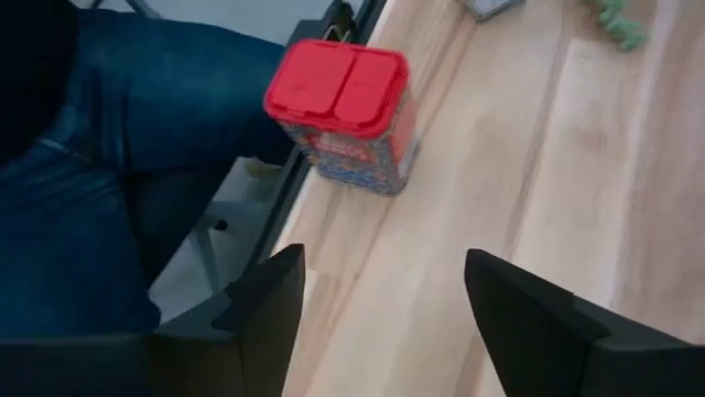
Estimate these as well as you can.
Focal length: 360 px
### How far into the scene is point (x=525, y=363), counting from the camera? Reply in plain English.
Point (x=525, y=363) lies at roughly 77 millimeters from the camera.

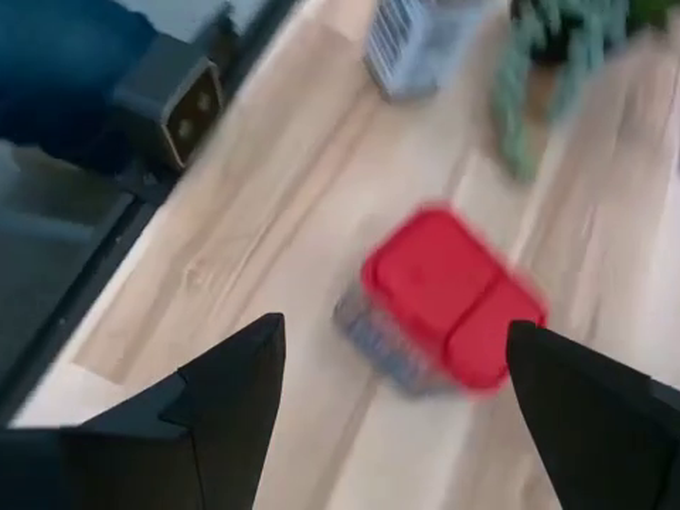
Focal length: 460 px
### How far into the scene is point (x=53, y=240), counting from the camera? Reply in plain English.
Point (x=53, y=240) lies at roughly 886 millimeters from the camera.

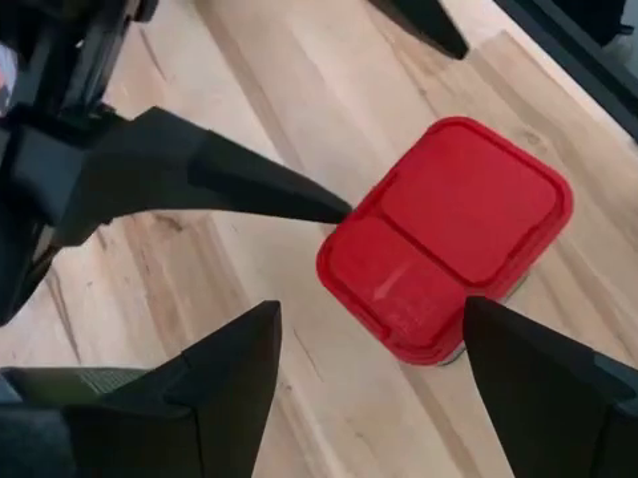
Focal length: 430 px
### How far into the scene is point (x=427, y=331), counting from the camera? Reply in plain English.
Point (x=427, y=331) lies at roughly 108 millimeters from the camera.

